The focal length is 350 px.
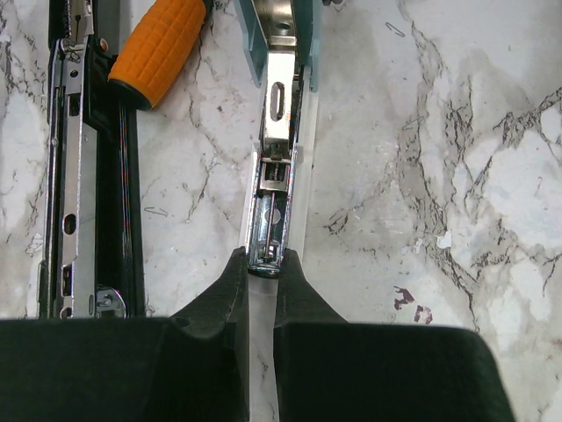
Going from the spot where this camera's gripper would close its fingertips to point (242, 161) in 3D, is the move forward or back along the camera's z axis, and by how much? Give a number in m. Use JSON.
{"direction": "forward", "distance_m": 0.025}

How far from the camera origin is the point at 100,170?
161mm

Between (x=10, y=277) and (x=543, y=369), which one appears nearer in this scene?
(x=543, y=369)

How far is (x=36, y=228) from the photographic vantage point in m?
0.17

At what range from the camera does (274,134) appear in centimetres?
13.8

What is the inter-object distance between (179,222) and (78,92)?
0.246 feet

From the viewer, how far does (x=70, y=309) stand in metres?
0.14

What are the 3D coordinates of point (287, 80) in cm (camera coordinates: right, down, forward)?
(0.1, -5.3, 13.5)

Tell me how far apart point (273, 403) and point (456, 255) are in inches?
4.27

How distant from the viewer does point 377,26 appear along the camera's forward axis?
18.3 centimetres

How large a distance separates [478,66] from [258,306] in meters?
0.17

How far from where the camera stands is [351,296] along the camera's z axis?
0.16 metres

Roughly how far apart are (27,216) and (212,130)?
10.5cm

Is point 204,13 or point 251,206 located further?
point 204,13

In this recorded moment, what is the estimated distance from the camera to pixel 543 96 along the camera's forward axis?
17.1 cm

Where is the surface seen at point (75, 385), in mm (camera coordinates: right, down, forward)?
(-19, 15, 31)

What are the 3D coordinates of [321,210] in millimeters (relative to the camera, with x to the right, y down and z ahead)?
(18, -2, 168)

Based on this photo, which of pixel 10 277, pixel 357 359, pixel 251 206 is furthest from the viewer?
pixel 10 277

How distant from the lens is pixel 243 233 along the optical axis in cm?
16.7

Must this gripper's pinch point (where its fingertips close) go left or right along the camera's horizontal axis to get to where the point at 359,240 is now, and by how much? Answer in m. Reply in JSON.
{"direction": "right", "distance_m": 0.043}

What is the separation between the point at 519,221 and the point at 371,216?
0.230ft

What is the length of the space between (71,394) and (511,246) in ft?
0.59

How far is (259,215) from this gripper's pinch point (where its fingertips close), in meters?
0.02

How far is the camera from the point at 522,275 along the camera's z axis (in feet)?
0.52

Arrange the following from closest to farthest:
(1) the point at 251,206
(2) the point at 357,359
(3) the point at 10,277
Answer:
(2) the point at 357,359 → (1) the point at 251,206 → (3) the point at 10,277

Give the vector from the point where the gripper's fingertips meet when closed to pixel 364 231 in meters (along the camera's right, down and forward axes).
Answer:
(0.046, -0.011, 0.016)

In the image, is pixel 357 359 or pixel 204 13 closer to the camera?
pixel 357 359
